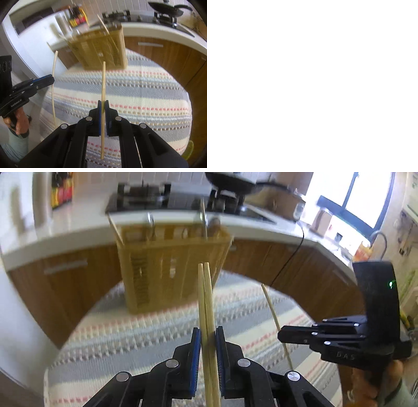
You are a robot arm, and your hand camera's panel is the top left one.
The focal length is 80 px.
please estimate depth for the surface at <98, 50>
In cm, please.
23.0 cm
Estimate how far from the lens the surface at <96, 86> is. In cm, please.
28.9 cm
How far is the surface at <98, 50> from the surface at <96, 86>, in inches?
5.0 in
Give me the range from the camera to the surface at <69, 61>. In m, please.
0.619 m
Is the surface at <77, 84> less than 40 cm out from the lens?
Yes
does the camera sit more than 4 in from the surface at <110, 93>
Yes
